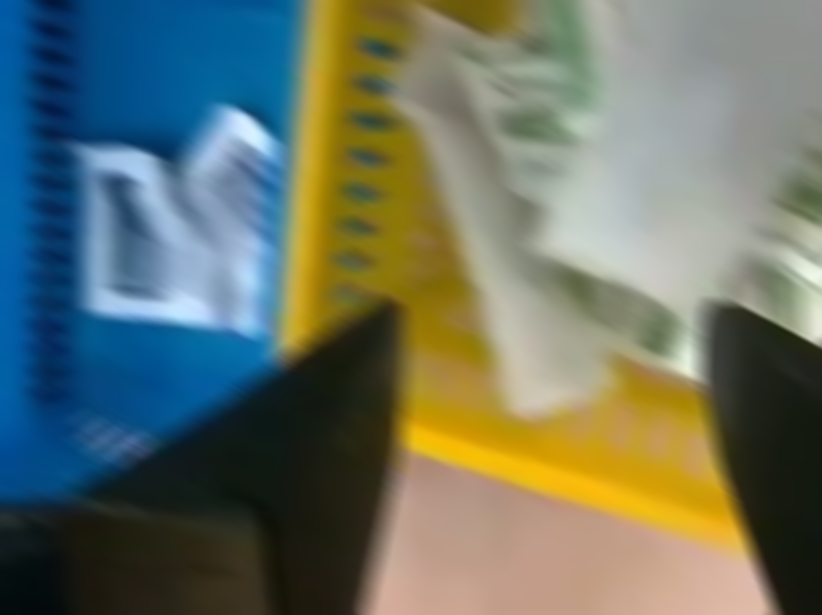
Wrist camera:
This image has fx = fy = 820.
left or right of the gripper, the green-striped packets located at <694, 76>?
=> Right.
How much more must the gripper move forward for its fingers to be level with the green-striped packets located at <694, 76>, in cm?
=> About 2.5 cm.
